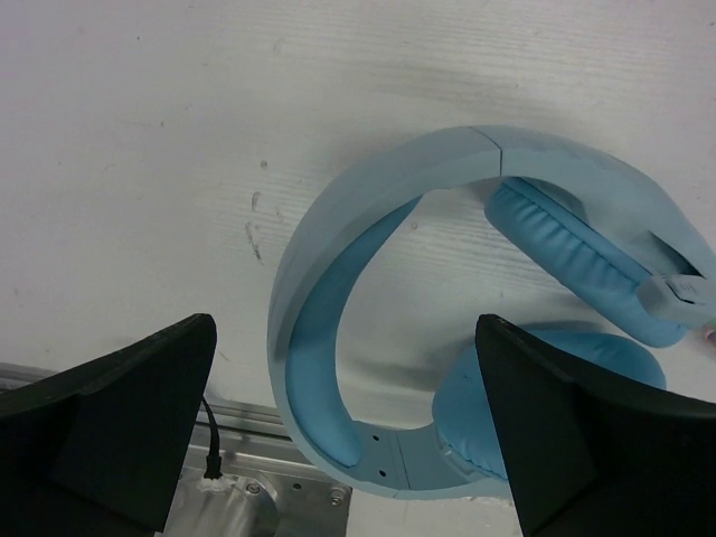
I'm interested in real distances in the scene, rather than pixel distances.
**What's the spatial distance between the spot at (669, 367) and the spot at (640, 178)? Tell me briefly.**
About 16.7 cm apart.

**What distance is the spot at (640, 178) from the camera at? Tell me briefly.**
Around 16.2 cm.

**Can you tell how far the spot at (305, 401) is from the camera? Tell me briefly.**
I'd say 18.7 cm.

